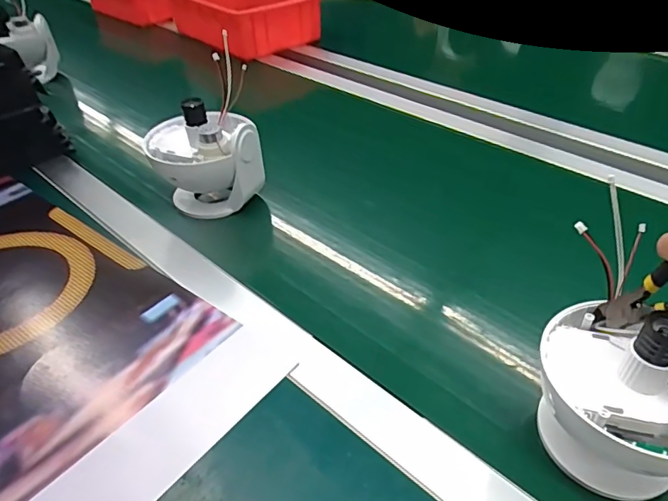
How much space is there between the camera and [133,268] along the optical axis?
484 mm

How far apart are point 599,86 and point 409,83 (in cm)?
76.4

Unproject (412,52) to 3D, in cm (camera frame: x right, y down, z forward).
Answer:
(26.2, -65.2, 162.5)

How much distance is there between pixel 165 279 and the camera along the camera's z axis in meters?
0.470

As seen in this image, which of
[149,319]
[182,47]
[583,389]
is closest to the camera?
[583,389]

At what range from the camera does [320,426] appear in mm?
340

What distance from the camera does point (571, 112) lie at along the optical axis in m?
1.379

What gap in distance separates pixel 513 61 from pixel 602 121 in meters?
0.297

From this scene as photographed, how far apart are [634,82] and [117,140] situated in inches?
48.07

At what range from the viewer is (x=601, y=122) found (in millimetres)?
1320

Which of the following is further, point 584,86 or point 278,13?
point 584,86

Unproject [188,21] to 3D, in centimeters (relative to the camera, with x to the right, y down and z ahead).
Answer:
(-30.1, -47.6, 106.0)

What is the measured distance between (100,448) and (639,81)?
1403 millimetres

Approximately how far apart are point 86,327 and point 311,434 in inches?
8.79

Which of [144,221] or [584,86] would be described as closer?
[144,221]

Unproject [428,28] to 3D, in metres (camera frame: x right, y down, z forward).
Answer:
(0.310, -0.718, 1.596)

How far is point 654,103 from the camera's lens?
119.8 cm

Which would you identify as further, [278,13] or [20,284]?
[278,13]

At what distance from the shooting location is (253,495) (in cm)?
30.5

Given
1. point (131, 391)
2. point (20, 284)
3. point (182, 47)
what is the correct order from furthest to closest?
point (182, 47) → point (20, 284) → point (131, 391)

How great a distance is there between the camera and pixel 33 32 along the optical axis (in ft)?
2.743

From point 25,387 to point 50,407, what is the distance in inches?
1.19

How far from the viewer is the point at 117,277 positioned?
47.6 cm
